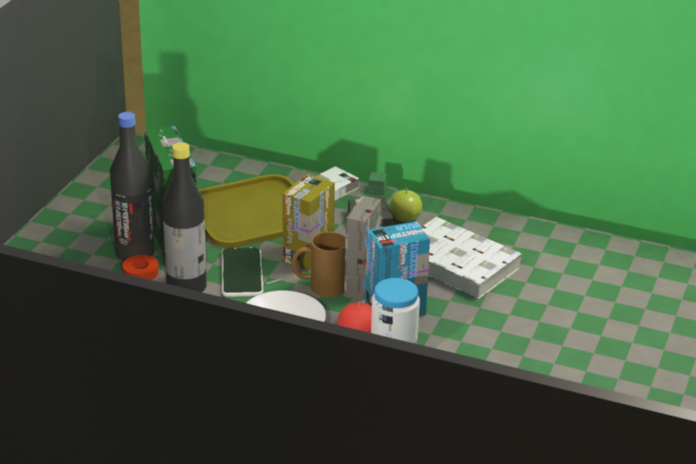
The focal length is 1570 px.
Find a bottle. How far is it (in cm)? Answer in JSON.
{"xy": [184, 226], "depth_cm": 285.8}
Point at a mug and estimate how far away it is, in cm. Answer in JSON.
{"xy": [325, 264], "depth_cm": 291.1}
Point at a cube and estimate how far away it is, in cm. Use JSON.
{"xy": [377, 183], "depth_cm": 326.0}
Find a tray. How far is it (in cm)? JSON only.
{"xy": [245, 210], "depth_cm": 320.1}
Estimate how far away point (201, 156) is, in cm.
339.1
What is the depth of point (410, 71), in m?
3.300
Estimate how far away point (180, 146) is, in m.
2.812
